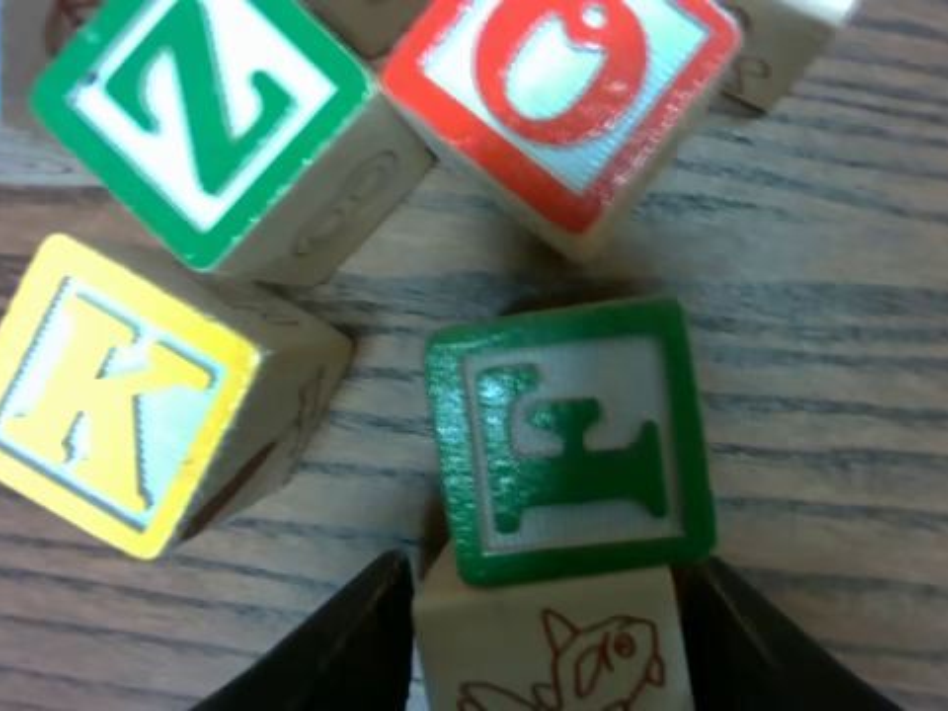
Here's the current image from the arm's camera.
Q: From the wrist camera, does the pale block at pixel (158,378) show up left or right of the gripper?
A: left
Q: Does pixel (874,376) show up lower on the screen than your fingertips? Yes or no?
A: no
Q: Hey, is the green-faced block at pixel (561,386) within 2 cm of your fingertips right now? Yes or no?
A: no
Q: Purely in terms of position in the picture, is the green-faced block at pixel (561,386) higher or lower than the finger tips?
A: higher
